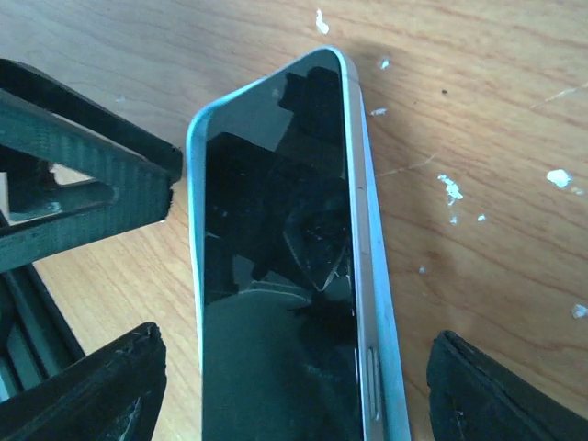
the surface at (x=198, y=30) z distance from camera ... 174mm.
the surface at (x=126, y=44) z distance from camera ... 209mm.
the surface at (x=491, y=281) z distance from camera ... 98mm.
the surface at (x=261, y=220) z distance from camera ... 119mm.
